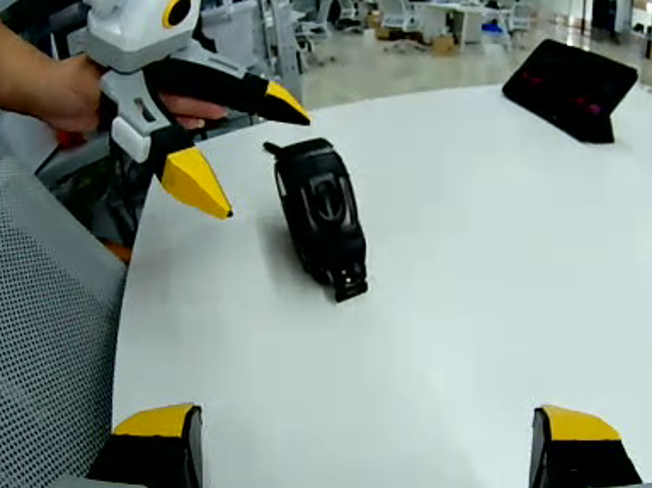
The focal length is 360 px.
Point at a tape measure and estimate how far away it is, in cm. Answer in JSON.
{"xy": [326, 213], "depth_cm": 24.0}
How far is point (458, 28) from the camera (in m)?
3.876
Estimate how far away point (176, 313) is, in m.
0.245
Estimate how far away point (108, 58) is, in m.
0.174
